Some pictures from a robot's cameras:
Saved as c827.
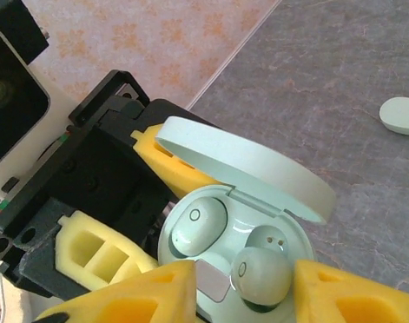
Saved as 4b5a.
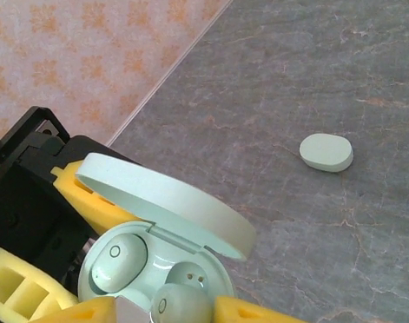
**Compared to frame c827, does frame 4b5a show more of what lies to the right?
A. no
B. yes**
B

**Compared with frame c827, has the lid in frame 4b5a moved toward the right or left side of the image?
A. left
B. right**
A

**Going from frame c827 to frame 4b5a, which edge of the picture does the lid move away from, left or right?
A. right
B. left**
A

